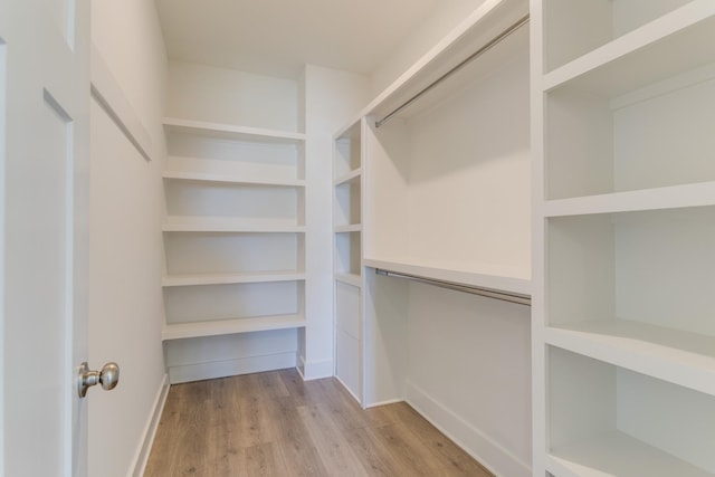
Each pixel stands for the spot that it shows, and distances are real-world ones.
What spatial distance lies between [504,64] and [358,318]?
5.84 ft

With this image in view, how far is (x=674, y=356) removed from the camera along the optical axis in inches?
31.0

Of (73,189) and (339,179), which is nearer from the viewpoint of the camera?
(73,189)

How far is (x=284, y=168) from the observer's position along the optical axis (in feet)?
10.3

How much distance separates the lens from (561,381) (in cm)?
107

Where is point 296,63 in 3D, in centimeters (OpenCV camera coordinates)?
(-50, -144, 288)

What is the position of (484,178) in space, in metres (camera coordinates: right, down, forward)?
(0.66, -0.31, 1.81)

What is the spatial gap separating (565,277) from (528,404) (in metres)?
0.82

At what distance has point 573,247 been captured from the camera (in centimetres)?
108

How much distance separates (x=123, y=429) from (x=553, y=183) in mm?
1916

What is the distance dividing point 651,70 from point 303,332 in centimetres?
273

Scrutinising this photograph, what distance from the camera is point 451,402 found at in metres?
2.05

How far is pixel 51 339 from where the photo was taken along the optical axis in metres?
0.61

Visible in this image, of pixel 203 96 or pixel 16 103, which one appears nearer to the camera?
pixel 16 103

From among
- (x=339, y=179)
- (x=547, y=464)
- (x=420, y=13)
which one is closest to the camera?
(x=547, y=464)

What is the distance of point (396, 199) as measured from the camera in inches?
96.2

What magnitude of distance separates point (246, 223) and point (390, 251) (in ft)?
4.40

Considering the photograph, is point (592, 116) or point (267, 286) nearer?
point (592, 116)

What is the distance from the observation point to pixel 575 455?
1016mm

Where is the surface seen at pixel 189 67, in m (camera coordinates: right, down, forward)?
(-1.38, -1.40, 2.86)

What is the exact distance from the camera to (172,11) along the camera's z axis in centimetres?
223

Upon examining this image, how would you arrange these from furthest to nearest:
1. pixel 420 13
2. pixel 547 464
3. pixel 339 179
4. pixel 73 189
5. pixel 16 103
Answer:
pixel 339 179 > pixel 420 13 > pixel 547 464 > pixel 73 189 > pixel 16 103

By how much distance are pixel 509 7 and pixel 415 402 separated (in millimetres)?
2244
